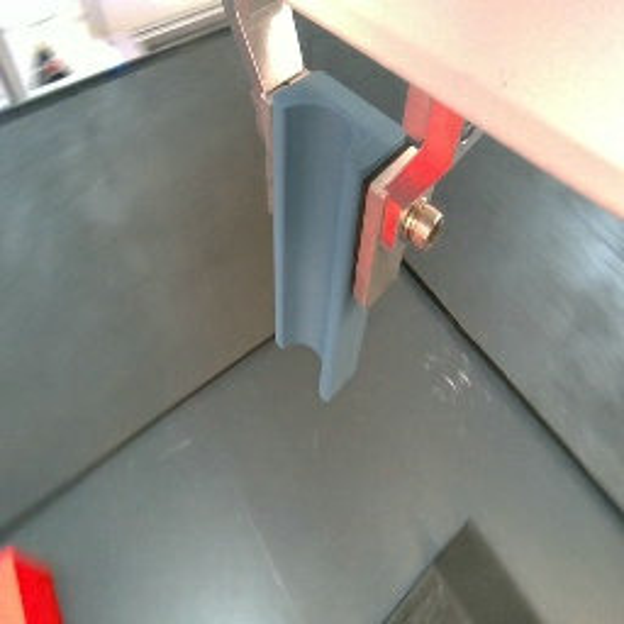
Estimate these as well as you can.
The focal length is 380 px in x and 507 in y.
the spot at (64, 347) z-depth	0.31 m
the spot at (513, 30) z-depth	0.07 m
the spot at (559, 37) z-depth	0.07 m
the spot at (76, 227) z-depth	0.30 m
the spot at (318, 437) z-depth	0.35 m
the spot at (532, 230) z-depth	0.36 m
